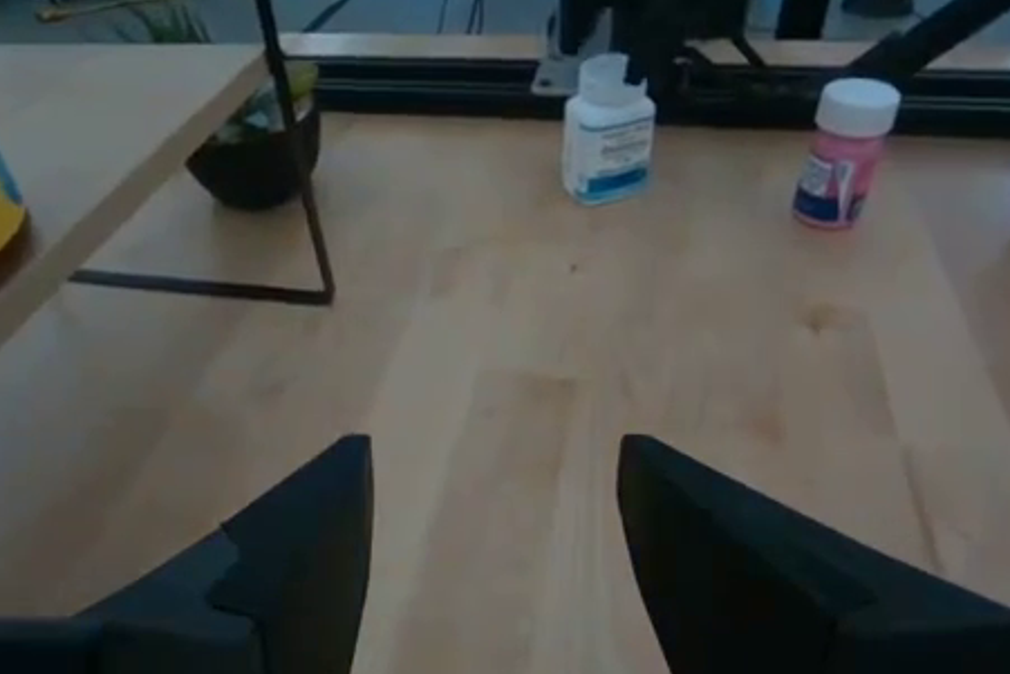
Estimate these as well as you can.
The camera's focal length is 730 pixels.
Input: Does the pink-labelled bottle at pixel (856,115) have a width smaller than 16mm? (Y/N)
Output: N.
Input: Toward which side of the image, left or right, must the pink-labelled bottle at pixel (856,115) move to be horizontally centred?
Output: left
